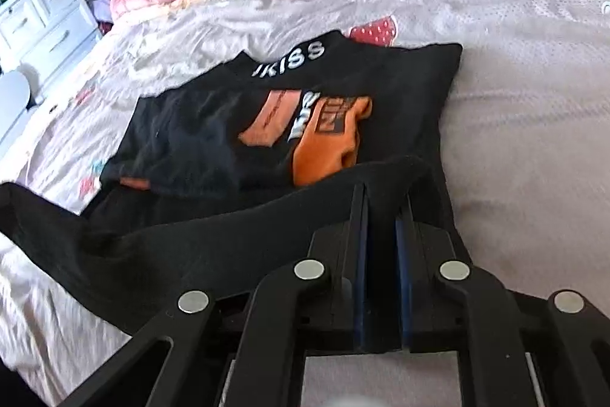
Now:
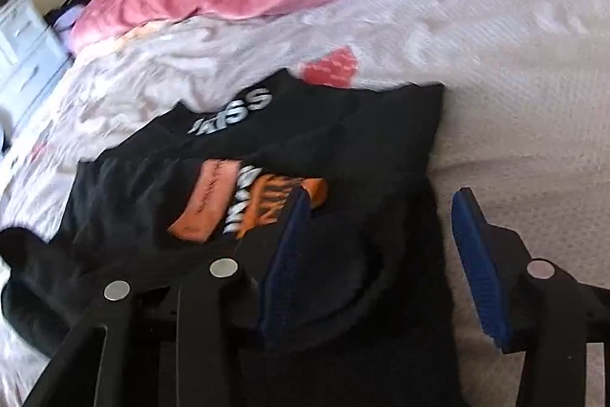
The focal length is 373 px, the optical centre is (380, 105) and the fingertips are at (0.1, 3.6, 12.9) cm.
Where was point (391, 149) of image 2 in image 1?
[421, 82]
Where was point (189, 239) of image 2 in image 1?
[256, 145]
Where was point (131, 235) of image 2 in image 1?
[198, 144]
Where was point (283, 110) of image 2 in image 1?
[336, 58]
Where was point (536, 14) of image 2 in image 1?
[534, 3]
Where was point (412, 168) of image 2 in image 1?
[435, 99]
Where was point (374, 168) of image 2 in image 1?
[407, 98]
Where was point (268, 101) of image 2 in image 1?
[323, 52]
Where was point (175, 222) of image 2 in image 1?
[243, 132]
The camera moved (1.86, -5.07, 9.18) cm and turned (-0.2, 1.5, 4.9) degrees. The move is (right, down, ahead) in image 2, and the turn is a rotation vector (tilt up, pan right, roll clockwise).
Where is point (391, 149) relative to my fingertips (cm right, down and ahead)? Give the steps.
In image 1: (421, 82)
Lens distortion: small
With the camera's turn undone = (421, 82) rotated by (0.2, -1.5, -4.9) degrees = (409, 78)
Disparity in y = 78 − 149 = -71 px
Pixels from centre = 78 − 105 = -27 px
Depth = (focal length × move down − pixels from centre × move ahead) ÷ disparity = (373 × (-5.07) − (-27) × 9.18) ÷ (-71) = (-1891.11 − (-247.86)) ÷ (-71) = -1643.25 ÷ (-71) = 23.1 cm
Right of the camera = (x − centre x) × depth ÷ focal length = (391 − 380) × 23.1 ÷ 373 = 0.7 cm
Down from the camera = (y − centre y) × depth ÷ focal length = (149 − 105) × 23.1 ÷ 373 = 2.7 cm
Offset = (right, down, depth) − fingertips = (0.7, 2.7, 23.1) − (0.1, 3.6, 12.9) = (0.6, -0.9, 10.2) cm
If I closed now, would that point be between the fingertips? no
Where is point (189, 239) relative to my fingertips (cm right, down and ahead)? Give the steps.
In image 1: (256, 145)
Lens distortion: too large to triangulate
Depth ≈ 22.6 cm
Right of the camera ≈ -13.4 cm
Down from the camera ≈ 9.5 cm
Offset = (right, down, depth) − fingertips = (-13.4, 9.5, 22.6) − (0.1, 3.6, 12.9) = (-13.5, 5.9, 9.7) cm
If I closed now, would that point be between the fingertips? no
